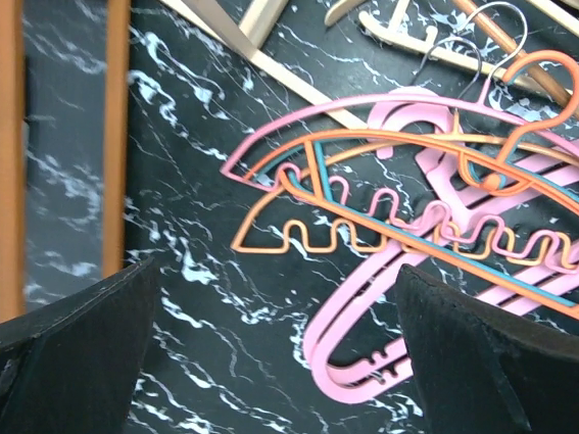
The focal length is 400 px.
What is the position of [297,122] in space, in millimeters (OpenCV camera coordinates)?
(8, -94, 398)

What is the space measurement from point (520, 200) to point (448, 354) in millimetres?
315

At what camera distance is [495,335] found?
8.1 cm

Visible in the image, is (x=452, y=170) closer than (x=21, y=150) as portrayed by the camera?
No

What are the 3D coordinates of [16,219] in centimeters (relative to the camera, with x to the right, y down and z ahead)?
(-19.7, 0.1, 28.1)

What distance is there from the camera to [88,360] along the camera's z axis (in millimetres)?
95

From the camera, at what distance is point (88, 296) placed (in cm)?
10.3

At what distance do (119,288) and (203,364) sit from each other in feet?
1.222

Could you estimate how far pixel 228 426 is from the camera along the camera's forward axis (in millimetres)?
459

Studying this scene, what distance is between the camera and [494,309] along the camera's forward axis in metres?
0.097

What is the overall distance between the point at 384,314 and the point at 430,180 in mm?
143

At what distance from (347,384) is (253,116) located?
0.970ft

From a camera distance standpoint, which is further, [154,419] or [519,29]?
[154,419]

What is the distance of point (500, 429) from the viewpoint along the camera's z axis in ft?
0.255

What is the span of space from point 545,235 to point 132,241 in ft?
1.354

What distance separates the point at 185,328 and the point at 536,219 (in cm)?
37.8

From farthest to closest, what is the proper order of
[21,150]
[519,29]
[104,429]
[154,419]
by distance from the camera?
[154,419]
[519,29]
[21,150]
[104,429]

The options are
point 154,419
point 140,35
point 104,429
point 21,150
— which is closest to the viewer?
point 104,429

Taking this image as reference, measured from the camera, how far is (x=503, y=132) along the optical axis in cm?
37.2

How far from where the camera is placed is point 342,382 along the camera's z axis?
0.419 m

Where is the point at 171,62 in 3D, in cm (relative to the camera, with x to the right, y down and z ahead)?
(-12.2, -15.9, 40.8)

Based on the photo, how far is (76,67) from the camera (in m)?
0.420

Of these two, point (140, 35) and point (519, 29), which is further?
point (140, 35)
